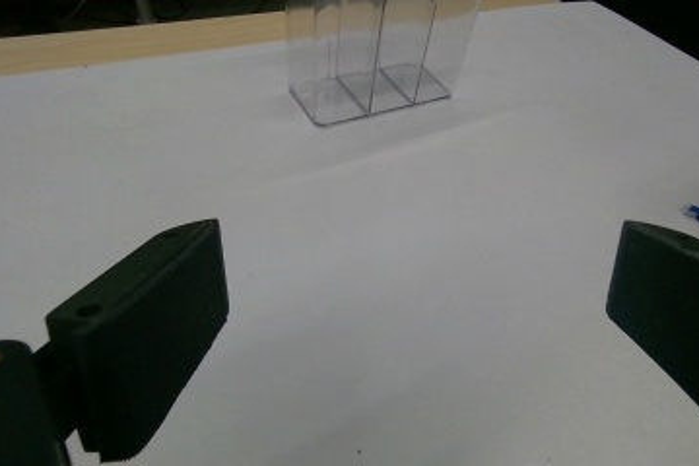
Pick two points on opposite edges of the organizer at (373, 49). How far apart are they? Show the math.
Actual size ≈ 13.3 cm
Edges: (290, 63), (461, 63)
Apparent size = 461 - 290 = 171 px
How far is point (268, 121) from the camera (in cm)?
30.6
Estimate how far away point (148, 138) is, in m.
0.277
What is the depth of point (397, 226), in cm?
26.0
